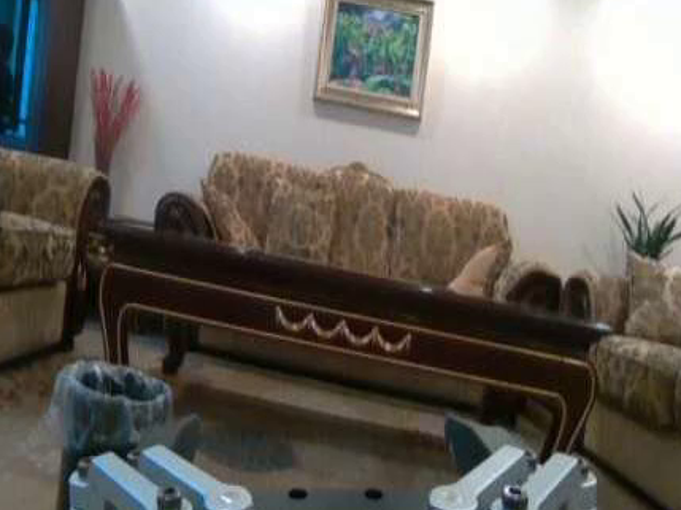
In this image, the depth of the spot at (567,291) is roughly 273 cm.
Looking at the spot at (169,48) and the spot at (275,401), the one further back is the spot at (169,48).
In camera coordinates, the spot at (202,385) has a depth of 227 cm.
